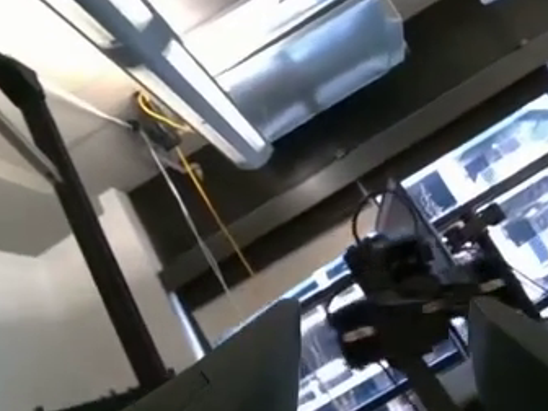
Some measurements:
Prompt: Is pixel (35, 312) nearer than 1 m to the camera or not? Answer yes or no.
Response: no

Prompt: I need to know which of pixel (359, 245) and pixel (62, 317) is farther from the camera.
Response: It's pixel (62, 317).

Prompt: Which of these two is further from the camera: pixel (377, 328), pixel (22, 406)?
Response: Pixel (22, 406) is the farther one.

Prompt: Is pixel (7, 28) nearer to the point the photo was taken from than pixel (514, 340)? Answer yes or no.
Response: no

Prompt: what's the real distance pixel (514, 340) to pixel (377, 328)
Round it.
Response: It's about 0.4 m.

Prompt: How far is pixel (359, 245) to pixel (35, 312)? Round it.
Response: It's about 3.1 m.

